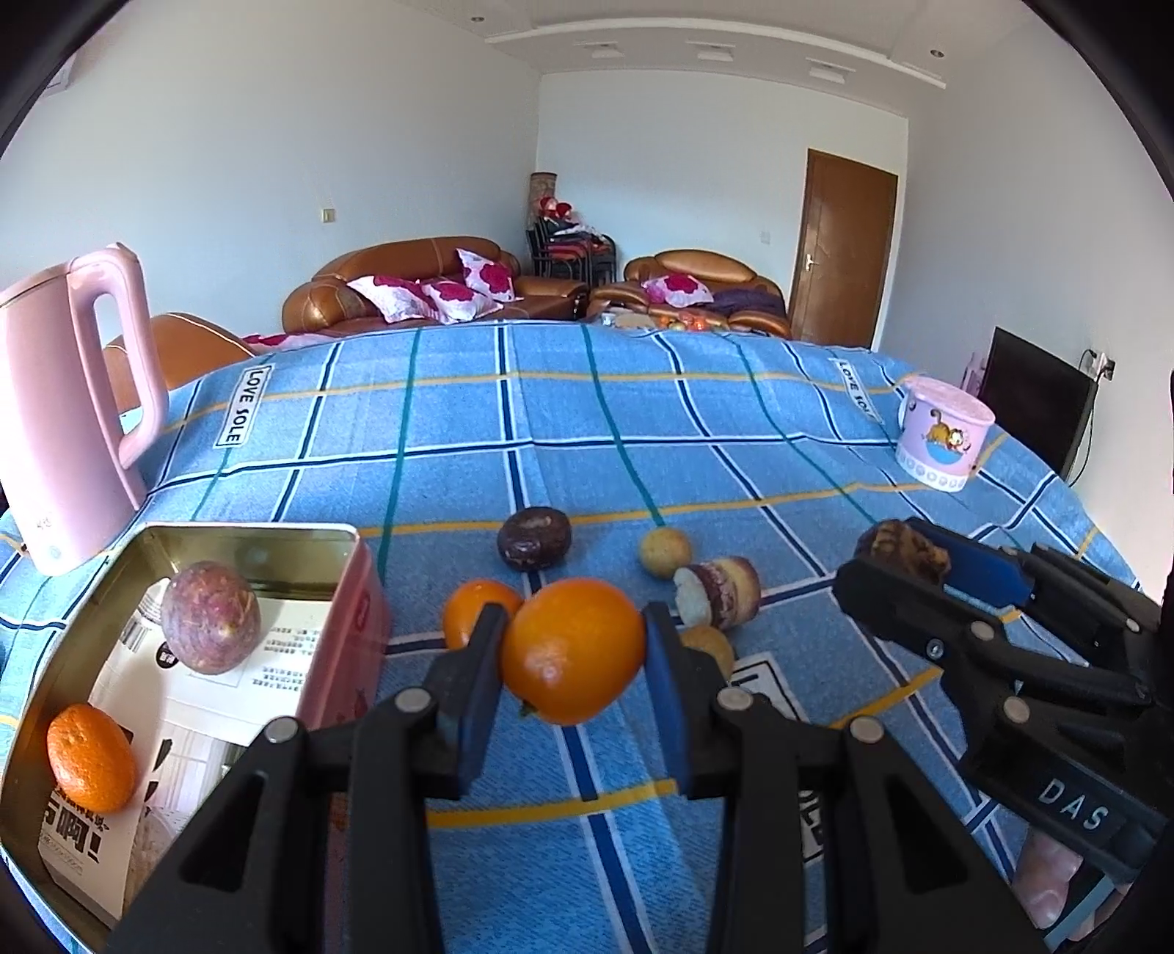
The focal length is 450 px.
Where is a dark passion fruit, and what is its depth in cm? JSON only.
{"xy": [535, 537], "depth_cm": 21.3}
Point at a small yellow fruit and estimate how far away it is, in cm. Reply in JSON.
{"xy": [664, 551], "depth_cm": 21.4}
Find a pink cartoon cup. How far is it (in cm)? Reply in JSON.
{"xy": [942, 434], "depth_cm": 29.9}
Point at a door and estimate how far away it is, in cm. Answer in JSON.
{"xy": [843, 243], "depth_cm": 303.9}
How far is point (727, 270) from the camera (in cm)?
322.8
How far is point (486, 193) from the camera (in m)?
3.107
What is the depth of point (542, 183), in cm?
361.6
